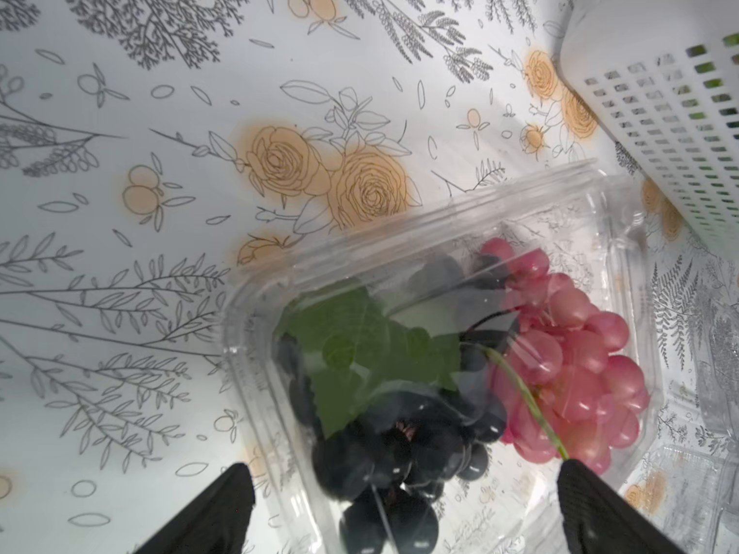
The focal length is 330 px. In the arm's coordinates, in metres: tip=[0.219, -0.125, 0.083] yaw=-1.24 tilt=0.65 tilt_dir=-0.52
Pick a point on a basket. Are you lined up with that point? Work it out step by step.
Basket: at (693, 77)
Where the gripper would land if lowered straight down: (327, 395)
Error right in the picture ≈ 0.160 m
Error up in the picture ≈ 0.143 m
Picture right, in the arm's axes = (cos(yaw), sin(yaw)) = (cos(-1.24), sin(-1.24)) = (0.325, -0.946)
Picture up, in the arm's axes = (-sin(yaw), cos(yaw)) = (0.946, 0.325)
Move = error right · picture right + error up · picture up = 0.160 · (0.325, -0.946) + 0.143 · (0.946, 0.325) = (0.187, -0.105) m
New position = tip + move = (0.219, -0.125) + (0.187, -0.105) = (0.406, -0.230) m
Distance to move = √(0.187² + (-0.105)²) = 0.214 m
Lined up (within 0.02 m)? 0.214 ≥ 0.02, so no
